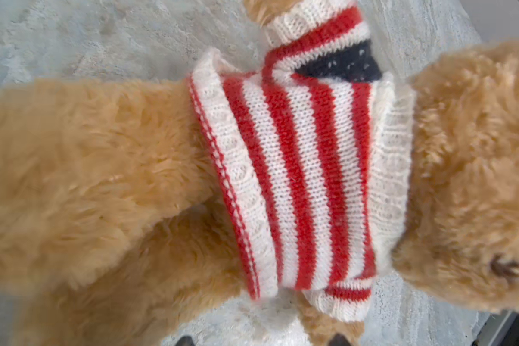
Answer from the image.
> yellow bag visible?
No
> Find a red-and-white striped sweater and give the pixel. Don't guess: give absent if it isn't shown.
[308, 186]
